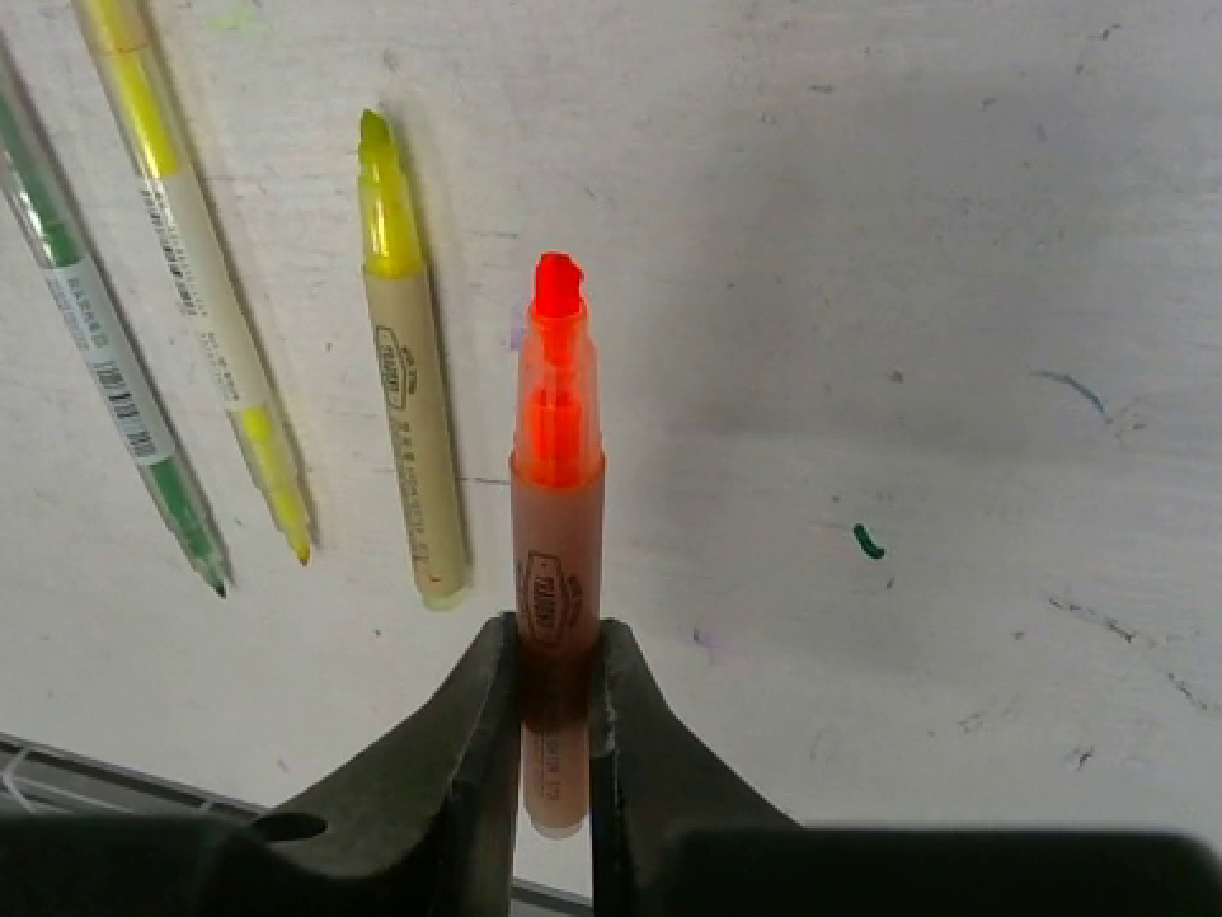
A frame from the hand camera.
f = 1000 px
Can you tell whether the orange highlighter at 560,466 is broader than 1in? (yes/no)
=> no
